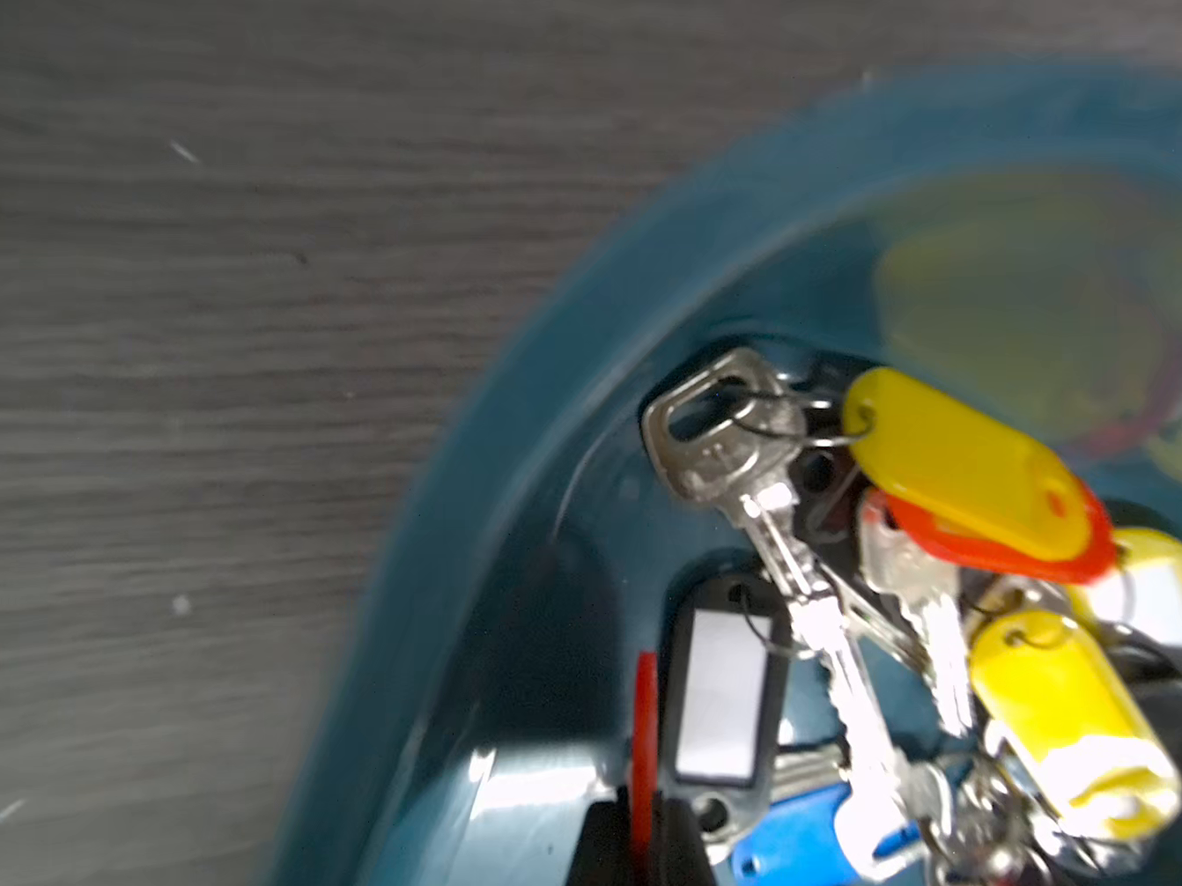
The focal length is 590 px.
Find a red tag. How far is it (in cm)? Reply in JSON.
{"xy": [644, 719], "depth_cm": 9.4}
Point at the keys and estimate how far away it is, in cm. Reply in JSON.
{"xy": [820, 626], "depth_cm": 10.7}
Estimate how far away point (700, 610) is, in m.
0.105
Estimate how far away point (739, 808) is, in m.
0.114
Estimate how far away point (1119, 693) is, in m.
0.103
